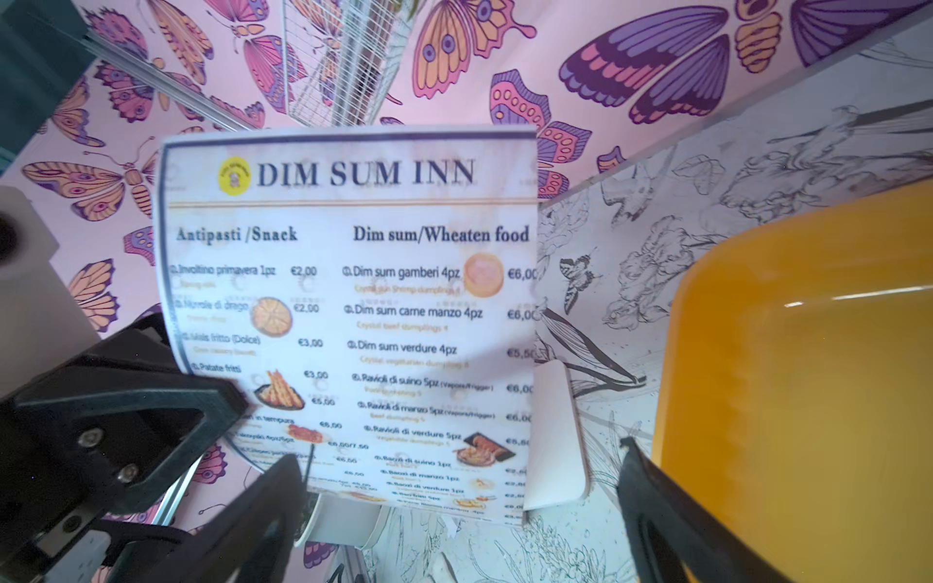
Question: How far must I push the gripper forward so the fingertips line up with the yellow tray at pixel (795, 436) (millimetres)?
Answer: 88

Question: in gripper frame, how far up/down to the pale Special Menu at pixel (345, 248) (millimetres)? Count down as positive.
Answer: -50

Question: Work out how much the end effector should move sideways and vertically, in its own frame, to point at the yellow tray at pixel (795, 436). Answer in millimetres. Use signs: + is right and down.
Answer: (216, 87)

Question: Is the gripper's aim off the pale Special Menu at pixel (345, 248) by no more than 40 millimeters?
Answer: no

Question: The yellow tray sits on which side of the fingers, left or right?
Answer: right

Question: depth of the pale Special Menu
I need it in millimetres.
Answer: 108

